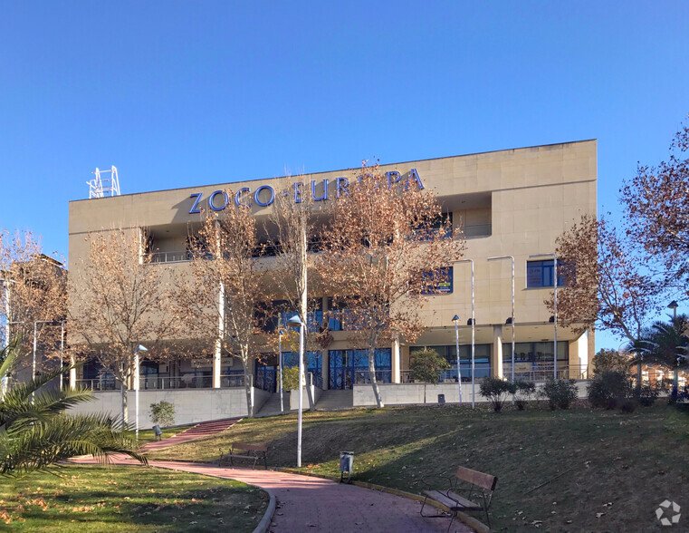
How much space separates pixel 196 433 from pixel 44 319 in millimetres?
15332

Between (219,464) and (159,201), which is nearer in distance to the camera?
(219,464)

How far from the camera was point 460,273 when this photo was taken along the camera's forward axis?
36.6m

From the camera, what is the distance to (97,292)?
34.1 meters

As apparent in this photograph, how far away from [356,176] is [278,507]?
23512mm

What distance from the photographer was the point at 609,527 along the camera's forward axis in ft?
27.6

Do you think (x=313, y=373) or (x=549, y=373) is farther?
(x=313, y=373)

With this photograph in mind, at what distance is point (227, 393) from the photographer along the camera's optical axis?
37531 mm

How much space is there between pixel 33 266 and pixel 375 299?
23.9 meters

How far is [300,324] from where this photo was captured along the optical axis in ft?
62.7

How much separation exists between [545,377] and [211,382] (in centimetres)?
1979

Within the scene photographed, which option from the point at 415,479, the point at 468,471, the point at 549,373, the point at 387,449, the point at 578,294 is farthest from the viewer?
the point at 549,373

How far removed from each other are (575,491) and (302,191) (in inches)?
1026

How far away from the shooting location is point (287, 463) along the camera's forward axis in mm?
20922

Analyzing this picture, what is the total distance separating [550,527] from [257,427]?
2027cm

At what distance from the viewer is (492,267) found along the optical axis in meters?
36.1

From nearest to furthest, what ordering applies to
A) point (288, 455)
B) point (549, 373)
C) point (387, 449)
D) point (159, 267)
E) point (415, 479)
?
point (415, 479) → point (387, 449) → point (288, 455) → point (549, 373) → point (159, 267)

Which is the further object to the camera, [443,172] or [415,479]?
[443,172]

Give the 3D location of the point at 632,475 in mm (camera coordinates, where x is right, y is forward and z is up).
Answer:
(4314, 9852, -3127)

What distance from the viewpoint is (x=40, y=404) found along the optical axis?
34.6 feet

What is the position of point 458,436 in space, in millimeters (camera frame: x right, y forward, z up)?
(2996, 17266, -4458)

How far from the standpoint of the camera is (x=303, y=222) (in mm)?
31859

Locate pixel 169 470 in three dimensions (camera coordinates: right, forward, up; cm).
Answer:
(-493, 1856, -574)
